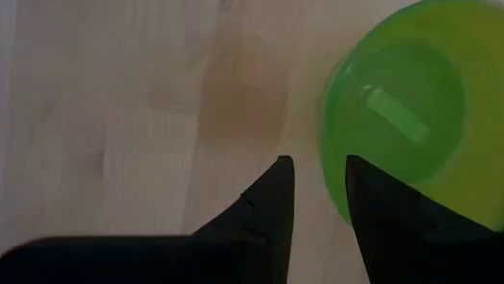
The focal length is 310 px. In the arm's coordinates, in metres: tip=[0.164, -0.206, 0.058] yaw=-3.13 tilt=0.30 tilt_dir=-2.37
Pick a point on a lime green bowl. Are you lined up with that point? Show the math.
Lime green bowl: at (444, 105)
Where the gripper would land: (286, 131)
Error right in the picture ≈ 0.084 m
Error up in the picture ≈ 0.014 m
Picture right, in the arm's axes = (cos(yaw), sin(yaw)) = (cos(-3.13), sin(-3.13)) = (-1.000, -0.012)
Picture up, in the arm's axes = (-sin(yaw), cos(yaw)) = (0.012, -1.000)
Move = error right × picture right + error up × picture up = 0.084 × (-1.000, -0.012) + 0.014 × (0.012, -1.000) = (-0.084, -0.015) m
New position = tip + move = (0.164, -0.206) + (-0.084, -0.015) = (0.080, -0.221) m
Length of the move = √((-0.084)² + (-0.015)²) = 0.085 m
Lined up (within 0.02 m)? 0.085 ≥ 0.02, so no
